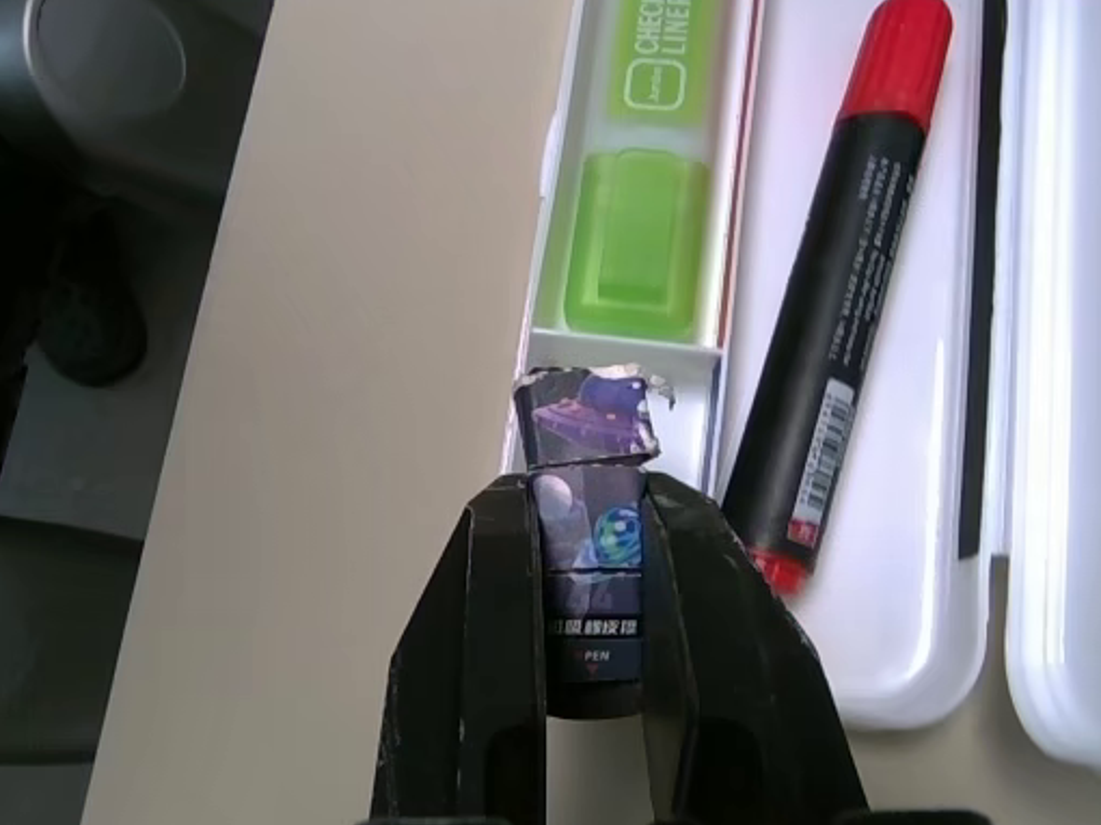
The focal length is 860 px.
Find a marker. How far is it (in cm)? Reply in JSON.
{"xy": [795, 439], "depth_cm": 15.0}
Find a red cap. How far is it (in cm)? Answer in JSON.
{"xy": [896, 76], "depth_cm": 16.2}
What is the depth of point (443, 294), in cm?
17.8
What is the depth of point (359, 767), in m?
0.159
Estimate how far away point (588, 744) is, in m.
0.159
